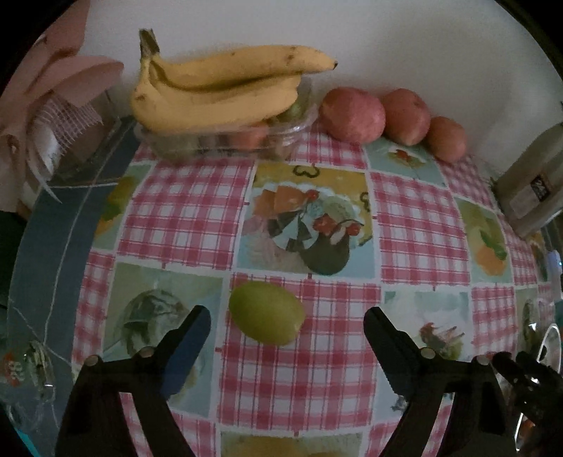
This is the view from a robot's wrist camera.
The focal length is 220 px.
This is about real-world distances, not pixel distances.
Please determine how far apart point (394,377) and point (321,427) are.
It comes to 0.103 metres.
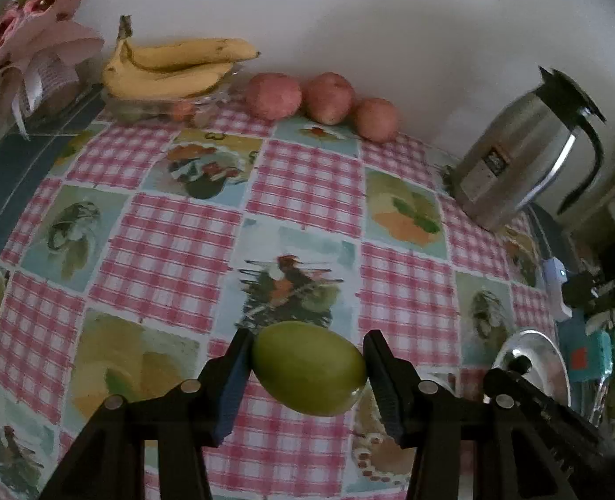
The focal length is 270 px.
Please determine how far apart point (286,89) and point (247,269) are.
It comes to 0.245 metres.
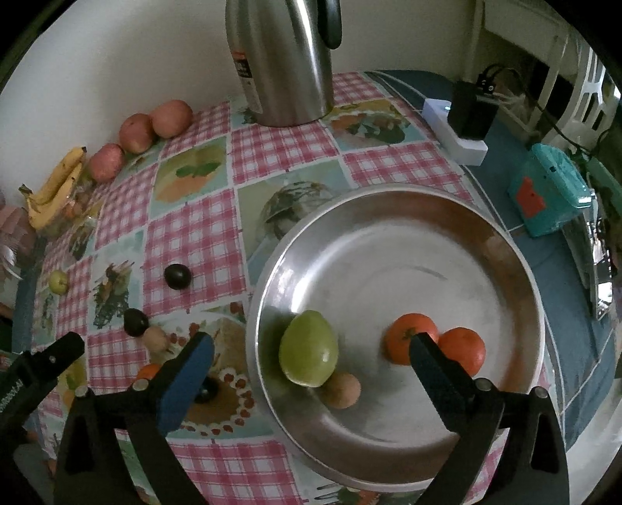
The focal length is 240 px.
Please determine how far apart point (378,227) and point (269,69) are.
It comes to 0.221 metres.
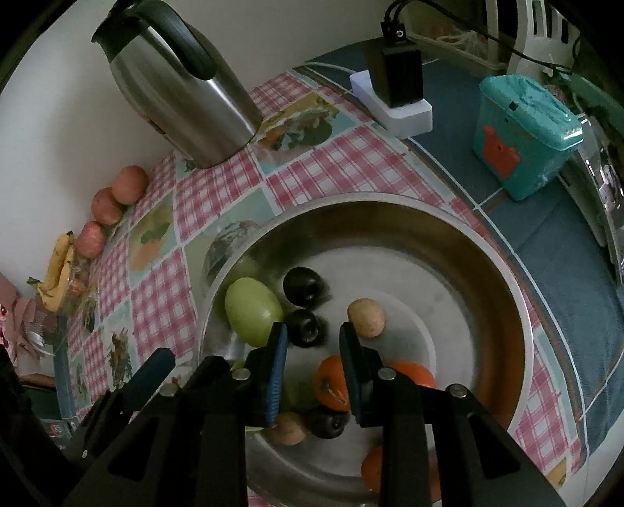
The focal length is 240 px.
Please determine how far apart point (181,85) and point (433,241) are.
It comes to 0.284 metres.
